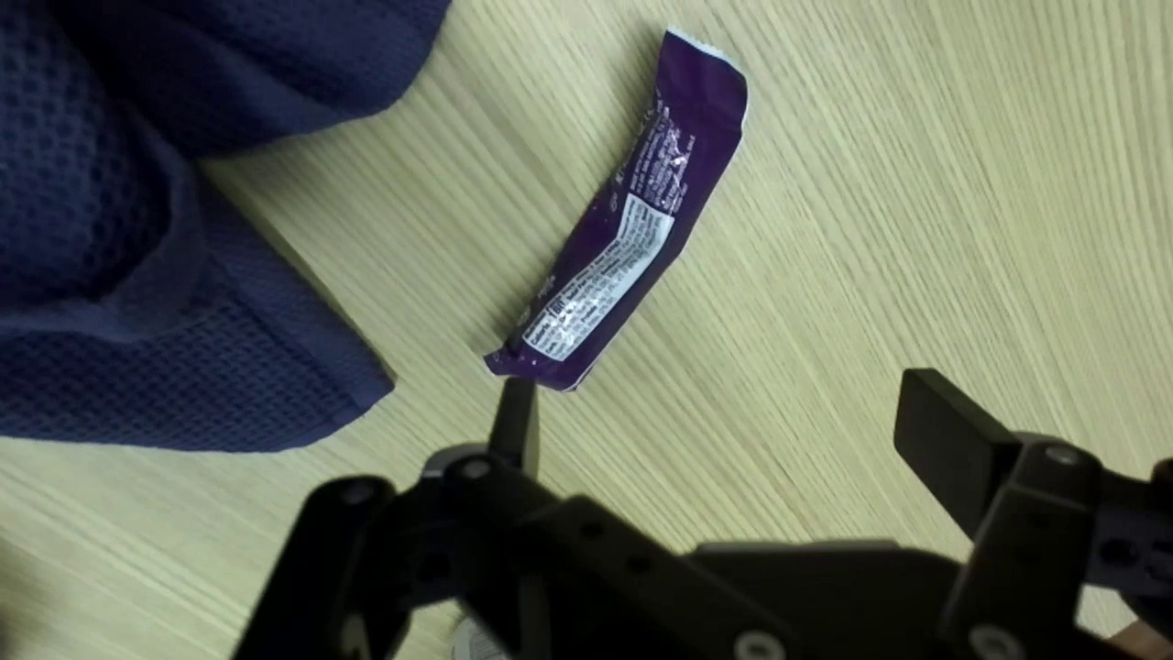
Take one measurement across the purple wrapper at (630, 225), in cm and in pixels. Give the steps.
Physical span ≈ 3.9 cm
Edge pixels: (591, 203), (679, 253)
Span in pixels = √((679 − 591)² + (253 − 203)²) = 101 px
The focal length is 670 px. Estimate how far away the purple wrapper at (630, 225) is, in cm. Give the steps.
Distance from the camera = focal length × physical span / span in pixels = 670 × 3.9 / 101 = 25.9 cm
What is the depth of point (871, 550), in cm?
9.3
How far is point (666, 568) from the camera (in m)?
0.081
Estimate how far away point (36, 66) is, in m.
0.160
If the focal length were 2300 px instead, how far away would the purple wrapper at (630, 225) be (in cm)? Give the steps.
Distance from the camera = focal length × physical span / span in pixels = 2300 × 3.9 / 101 = 88.8 cm
